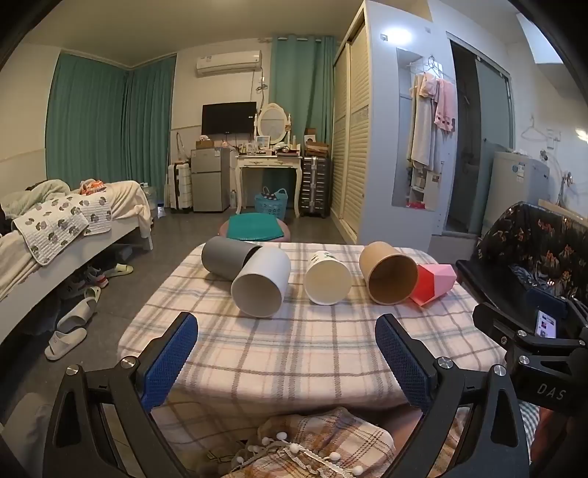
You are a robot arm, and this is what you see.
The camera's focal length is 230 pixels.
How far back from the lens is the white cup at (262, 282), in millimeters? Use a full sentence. From the lens, the white cup at (262, 282) is about 283 millimeters away.
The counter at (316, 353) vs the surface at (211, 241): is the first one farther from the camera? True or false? false
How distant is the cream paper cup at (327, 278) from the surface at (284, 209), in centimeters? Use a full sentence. Between the surface at (284, 209) and the cream paper cup at (327, 278), the distance is 194.7 centimeters.
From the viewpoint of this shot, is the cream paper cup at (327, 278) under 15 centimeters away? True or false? false
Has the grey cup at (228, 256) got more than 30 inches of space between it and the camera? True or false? false
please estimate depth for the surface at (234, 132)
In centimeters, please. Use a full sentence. From the viewpoint of this photo, the surface at (234, 132) is 258.8 centimeters away.
